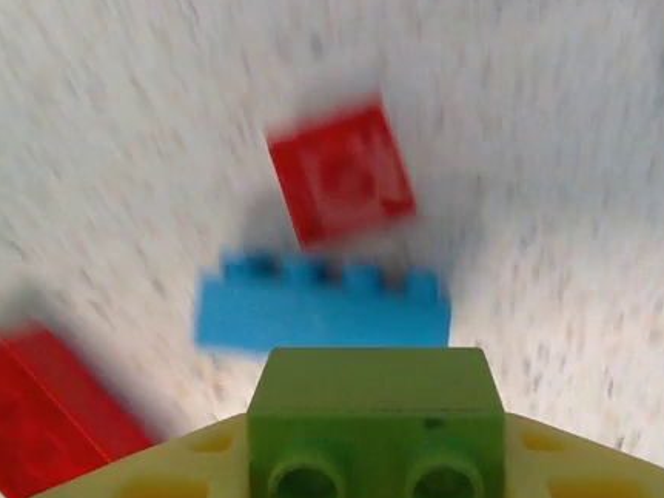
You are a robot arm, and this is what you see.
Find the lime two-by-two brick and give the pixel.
(375, 455)
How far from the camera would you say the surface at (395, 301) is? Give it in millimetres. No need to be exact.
145
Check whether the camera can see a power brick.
No
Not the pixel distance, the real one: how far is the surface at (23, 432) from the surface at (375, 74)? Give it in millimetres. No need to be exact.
142
